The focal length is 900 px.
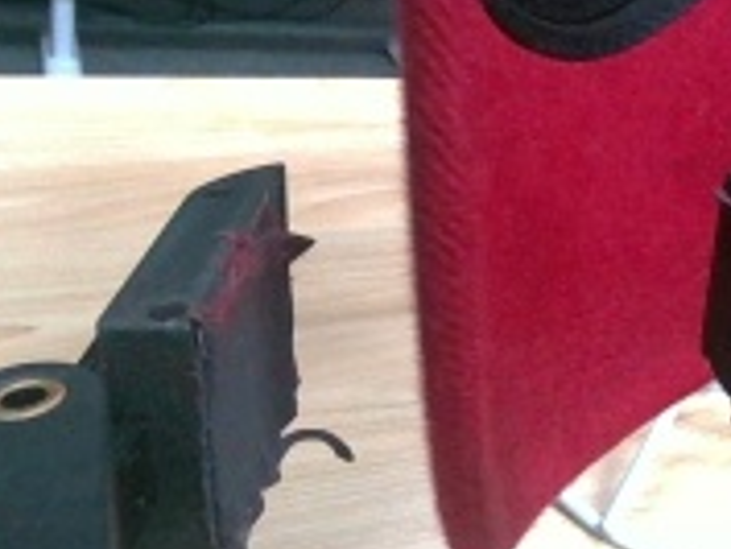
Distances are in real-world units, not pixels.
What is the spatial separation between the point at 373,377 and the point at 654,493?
10.9 cm

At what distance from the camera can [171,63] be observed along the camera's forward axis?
71.23 inches

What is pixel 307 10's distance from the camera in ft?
7.055

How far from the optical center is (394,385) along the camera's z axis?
1.110 ft

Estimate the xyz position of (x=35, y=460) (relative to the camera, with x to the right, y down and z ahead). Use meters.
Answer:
(-0.023, 0.013, 0.064)

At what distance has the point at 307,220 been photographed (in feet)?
1.358

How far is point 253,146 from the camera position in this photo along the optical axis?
1.498 ft

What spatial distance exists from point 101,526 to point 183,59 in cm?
186.4

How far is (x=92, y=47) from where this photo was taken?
1796 mm

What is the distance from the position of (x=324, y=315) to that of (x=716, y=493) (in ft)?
0.530

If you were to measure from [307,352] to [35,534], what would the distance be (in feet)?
0.942

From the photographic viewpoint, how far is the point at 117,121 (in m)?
0.451

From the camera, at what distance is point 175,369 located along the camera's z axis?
7.1cm

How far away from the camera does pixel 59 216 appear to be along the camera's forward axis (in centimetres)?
38.3

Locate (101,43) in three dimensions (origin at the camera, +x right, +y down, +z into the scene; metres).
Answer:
(-0.530, -0.468, 1.812)

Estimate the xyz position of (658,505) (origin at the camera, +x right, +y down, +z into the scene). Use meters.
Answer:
(0.103, 0.081, 0.315)
